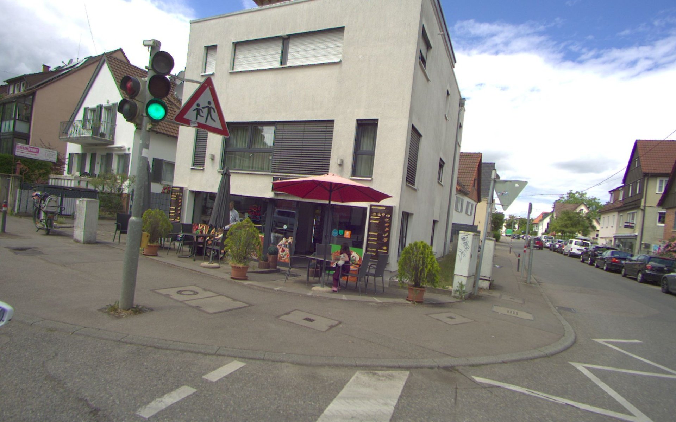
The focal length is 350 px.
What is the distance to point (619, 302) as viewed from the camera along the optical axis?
35.0 ft

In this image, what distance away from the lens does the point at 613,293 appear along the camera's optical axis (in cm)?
1252

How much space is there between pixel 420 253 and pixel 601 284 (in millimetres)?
12611

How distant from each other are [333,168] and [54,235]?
8.47 metres

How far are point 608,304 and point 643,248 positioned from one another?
30310mm

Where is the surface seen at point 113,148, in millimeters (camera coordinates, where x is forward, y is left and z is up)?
(19781, 12872, 3944)

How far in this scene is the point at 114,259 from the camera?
7.83 meters

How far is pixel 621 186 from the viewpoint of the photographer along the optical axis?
39.8 metres

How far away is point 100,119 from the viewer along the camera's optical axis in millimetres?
20651

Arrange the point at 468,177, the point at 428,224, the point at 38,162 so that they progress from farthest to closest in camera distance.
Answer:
1. the point at 468,177
2. the point at 38,162
3. the point at 428,224

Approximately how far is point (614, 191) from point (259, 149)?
4845cm

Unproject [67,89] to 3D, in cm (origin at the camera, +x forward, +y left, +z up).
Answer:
(2749, 2151, 999)

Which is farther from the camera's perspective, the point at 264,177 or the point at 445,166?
the point at 445,166

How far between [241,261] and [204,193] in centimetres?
750

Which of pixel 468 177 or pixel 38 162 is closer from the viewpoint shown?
pixel 38 162

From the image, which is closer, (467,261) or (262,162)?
(467,261)

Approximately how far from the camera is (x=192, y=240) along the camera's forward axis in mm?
10856

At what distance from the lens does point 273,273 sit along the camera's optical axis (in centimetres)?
1021

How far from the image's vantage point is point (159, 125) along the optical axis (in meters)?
4.40

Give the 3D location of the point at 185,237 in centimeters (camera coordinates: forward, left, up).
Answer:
(1065, 472, -50)

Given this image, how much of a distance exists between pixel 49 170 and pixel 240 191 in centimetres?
1203

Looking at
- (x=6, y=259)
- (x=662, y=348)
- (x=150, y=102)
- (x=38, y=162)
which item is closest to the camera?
(x=150, y=102)

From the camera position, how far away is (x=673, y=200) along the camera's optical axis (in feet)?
87.6
